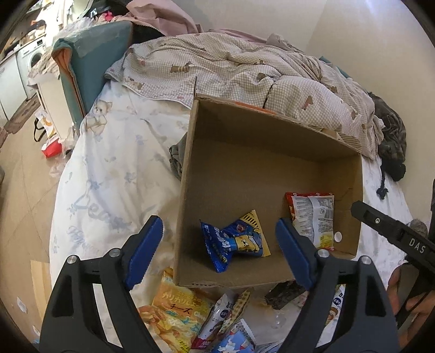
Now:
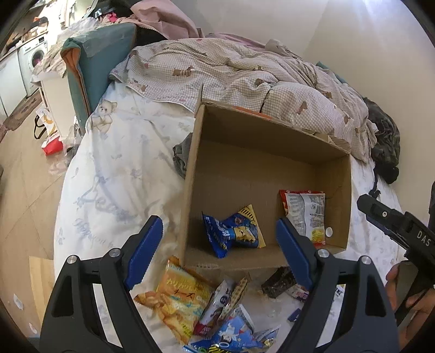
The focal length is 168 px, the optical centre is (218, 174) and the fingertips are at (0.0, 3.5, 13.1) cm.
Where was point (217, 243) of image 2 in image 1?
[216, 256]
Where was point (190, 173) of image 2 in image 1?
[185, 176]
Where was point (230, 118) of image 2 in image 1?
[228, 114]
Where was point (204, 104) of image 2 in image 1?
[197, 99]
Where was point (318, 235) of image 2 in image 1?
[327, 240]
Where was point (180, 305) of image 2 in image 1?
[177, 321]
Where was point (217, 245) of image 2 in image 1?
[216, 257]
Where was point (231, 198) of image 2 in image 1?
[232, 202]
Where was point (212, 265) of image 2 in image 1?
[209, 283]
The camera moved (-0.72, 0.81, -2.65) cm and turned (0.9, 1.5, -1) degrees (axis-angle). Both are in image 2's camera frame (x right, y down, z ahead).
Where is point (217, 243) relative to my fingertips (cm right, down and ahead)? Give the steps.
Same point in image 1: (216, 256)
Lens distortion: too large to triangulate
Depth ≈ 20.7 cm
Right of the camera ≈ -0.2 cm
Down from the camera ≈ 9.2 cm
Offset = (right, down, depth) − fingertips = (-0.2, 9.2, 20.7) − (0.0, 3.5, 13.1) = (-0.2, 5.7, 7.6) cm
Between the fingers? no
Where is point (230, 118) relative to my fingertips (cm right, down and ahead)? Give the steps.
Same point in image 1: (228, 114)
Lens distortion: small
Corrected for the turn = (228, 114) rotated by (-0.9, -1.5, 1) degrees = (225, 117)
Shift in x = 225 − 230 = -5 px, too small to triangulate
Depth ≈ 20.7 cm
Right of the camera ≈ 1.5 cm
Down from the camera ≈ -7.1 cm
Offset = (right, down, depth) − fingertips = (1.5, -7.1, 20.7) − (0.0, 3.5, 13.1) = (1.5, -10.6, 7.6) cm
Between the fingers? no
